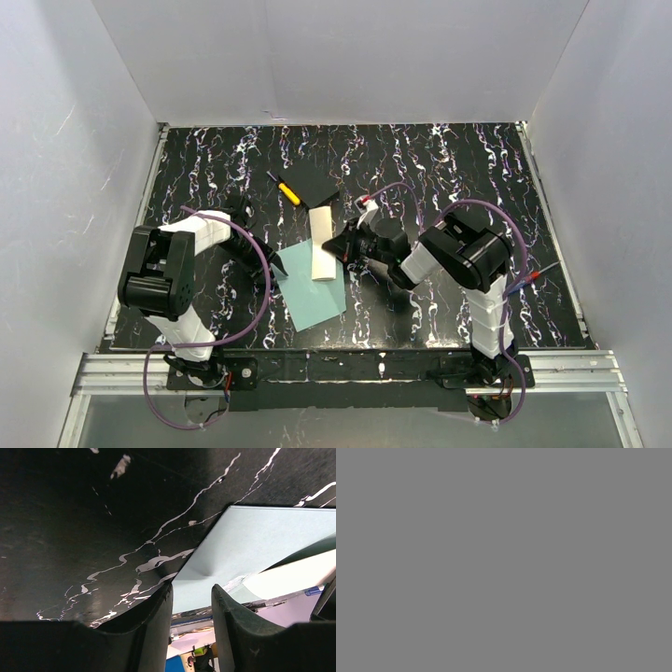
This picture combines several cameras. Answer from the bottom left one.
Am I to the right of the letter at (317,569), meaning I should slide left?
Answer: No.
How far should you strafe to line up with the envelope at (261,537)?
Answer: Right: 40 mm.
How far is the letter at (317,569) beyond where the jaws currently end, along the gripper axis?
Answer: 26 mm.
